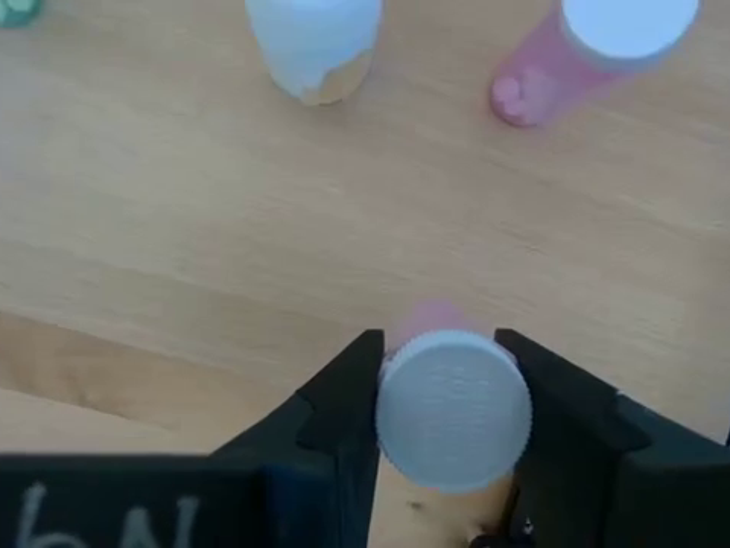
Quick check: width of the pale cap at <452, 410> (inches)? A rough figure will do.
The true width of the pale cap at <452, 410> is 1 inch.
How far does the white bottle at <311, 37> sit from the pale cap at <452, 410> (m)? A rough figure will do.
A straight line from the pale cap at <452, 410> to the white bottle at <311, 37> would be 0.09 metres long.
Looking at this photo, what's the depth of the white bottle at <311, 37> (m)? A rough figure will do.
The distance from the camera to the white bottle at <311, 37> is 0.11 metres.
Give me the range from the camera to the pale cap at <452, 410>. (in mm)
The distance from the camera to the pale cap at <452, 410> is 78 millimetres.
